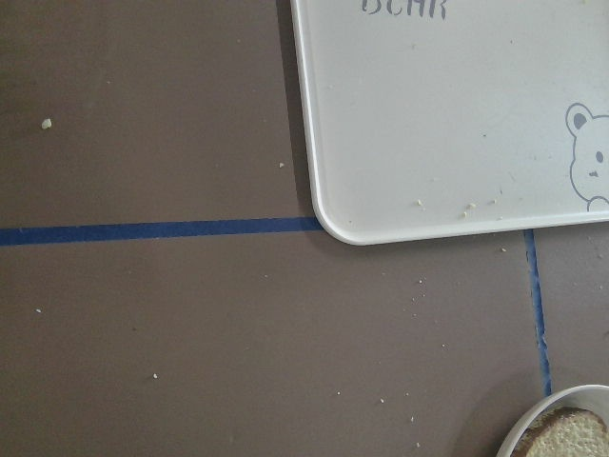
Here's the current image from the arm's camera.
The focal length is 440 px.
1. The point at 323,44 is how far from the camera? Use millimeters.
326 millimeters.
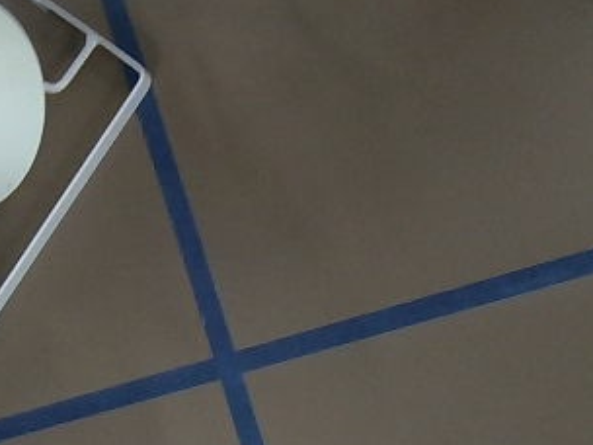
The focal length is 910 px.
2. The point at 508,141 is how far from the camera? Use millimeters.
379 millimeters.
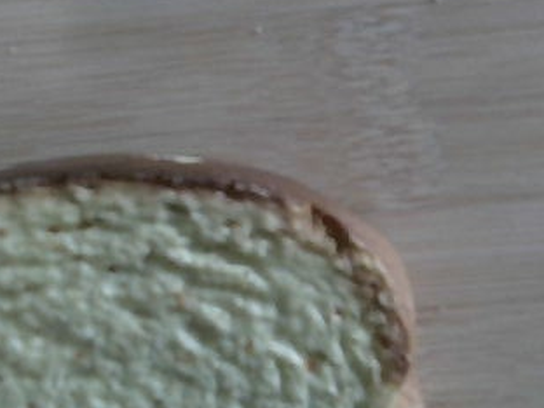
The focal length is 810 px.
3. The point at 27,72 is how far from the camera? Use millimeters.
151 millimeters.
